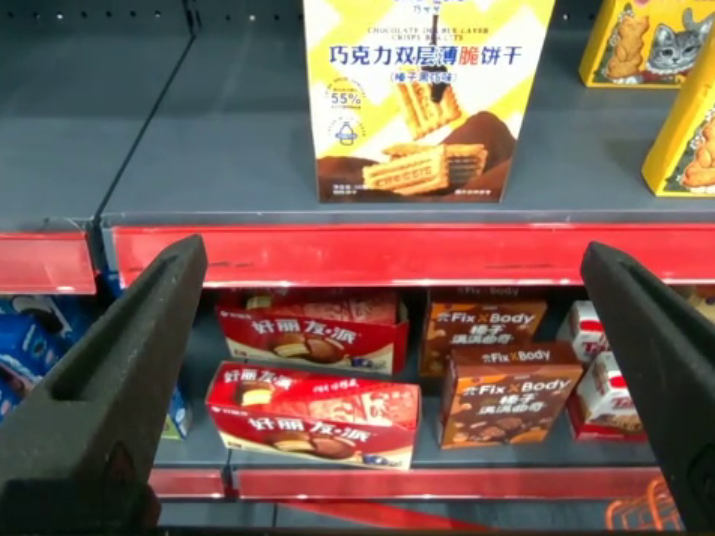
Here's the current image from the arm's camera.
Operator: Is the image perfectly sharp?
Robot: No, it looks a little soft, though the large print is still readable.
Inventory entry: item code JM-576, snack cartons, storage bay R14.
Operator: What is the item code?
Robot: The item code is JM-576.
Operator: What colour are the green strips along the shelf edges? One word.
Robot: Red
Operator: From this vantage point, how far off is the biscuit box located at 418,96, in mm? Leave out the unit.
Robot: 238
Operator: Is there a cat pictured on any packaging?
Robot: Yes, a grey cat.
